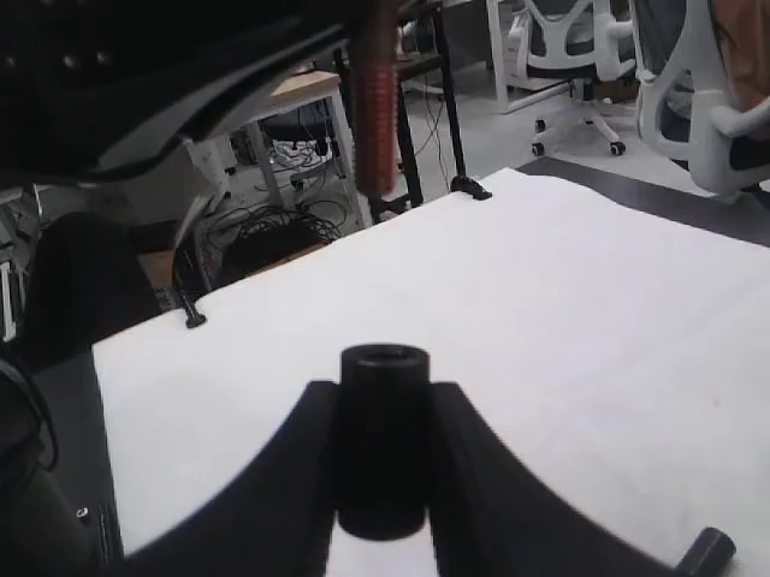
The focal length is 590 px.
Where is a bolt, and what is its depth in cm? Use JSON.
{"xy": [375, 108], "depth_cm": 11.2}
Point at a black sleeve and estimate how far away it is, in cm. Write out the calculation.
Position in the image: (383, 446)
Edges: (383, 344), (383, 541)
Apparent span = 541 - 344 = 197 px
Physical span: about 3.5 cm
Distance from the camera = focal length * physical span / apparent span = 590 * 3.5 / 197 = 10.5 cm
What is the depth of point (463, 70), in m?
4.722
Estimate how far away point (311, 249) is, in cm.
205.9
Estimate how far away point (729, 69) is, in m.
1.418
